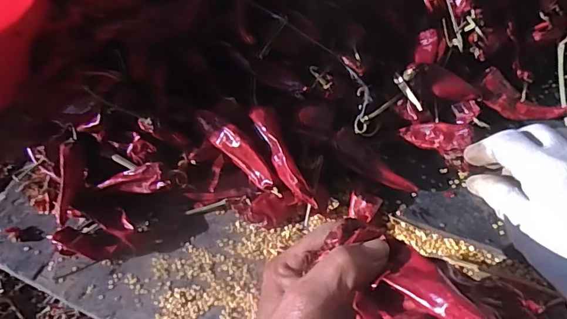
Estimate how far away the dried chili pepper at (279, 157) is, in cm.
37.8
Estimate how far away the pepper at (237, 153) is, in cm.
39.5
